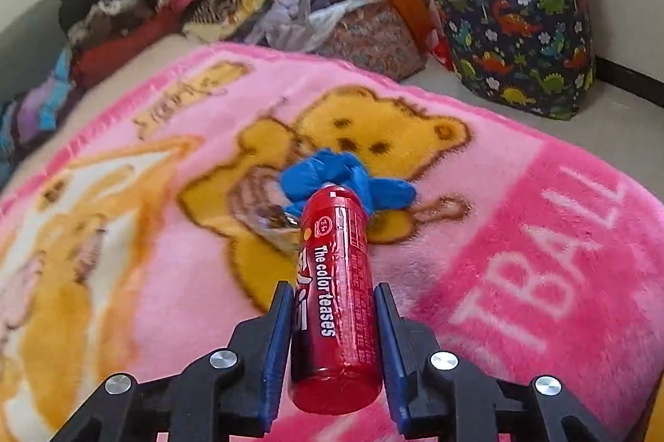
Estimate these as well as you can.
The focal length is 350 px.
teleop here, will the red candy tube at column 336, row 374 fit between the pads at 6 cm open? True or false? true
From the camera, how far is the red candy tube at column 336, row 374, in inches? Roughly 3.5 in from the viewpoint.
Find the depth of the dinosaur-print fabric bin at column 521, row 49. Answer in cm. Approximately 82.3 cm.
